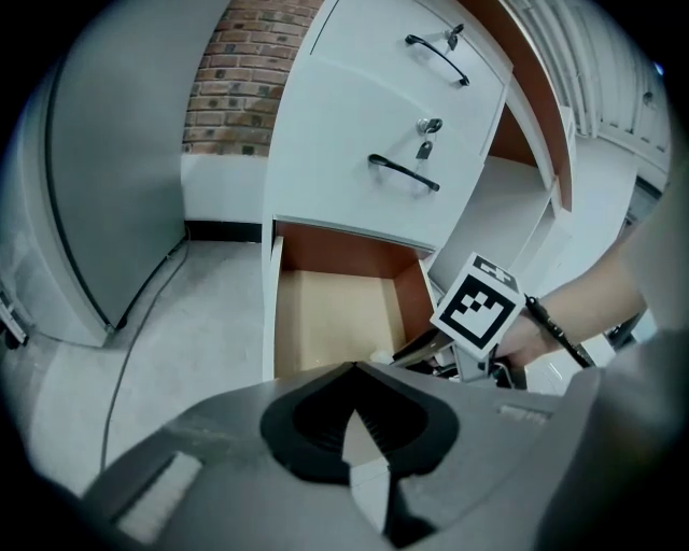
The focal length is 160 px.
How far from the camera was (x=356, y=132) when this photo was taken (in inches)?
5.46

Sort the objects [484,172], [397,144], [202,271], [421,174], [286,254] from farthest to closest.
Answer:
[484,172]
[202,271]
[286,254]
[421,174]
[397,144]

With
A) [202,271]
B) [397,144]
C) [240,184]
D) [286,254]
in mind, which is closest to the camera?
[397,144]

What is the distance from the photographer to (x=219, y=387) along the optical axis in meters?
0.234

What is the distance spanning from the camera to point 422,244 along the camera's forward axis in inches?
10.58

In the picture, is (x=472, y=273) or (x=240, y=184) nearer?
(x=472, y=273)

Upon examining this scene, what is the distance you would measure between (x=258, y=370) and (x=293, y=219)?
0.316m

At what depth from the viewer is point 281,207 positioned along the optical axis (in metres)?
0.168

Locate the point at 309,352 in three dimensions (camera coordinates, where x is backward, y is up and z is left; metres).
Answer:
(-0.261, -0.129, 0.064)

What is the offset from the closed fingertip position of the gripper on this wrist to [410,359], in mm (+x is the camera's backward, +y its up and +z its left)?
(-71, -49, -71)

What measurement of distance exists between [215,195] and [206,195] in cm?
4.3

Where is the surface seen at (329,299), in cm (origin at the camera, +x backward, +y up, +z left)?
(-32.0, -4.4, 3.4)

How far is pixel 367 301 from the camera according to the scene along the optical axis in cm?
34.9

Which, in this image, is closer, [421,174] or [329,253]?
[421,174]

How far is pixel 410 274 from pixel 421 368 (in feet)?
0.699

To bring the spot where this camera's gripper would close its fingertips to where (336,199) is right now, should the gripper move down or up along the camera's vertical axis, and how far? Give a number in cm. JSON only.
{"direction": "up", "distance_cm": 14.6}

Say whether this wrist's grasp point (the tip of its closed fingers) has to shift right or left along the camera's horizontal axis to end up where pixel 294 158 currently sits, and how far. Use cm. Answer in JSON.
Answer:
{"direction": "left", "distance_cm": 6.2}

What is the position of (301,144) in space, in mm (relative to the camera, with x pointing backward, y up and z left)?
(-135, 135, 46)

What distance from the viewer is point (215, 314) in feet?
1.120

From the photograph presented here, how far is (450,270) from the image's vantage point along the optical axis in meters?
0.770

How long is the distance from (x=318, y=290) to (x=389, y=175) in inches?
9.24

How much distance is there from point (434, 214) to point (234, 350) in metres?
0.474

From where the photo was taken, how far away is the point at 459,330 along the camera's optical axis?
133 millimetres

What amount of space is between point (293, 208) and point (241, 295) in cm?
36.8

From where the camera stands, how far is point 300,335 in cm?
26.9

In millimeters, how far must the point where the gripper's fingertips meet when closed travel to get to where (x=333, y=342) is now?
188
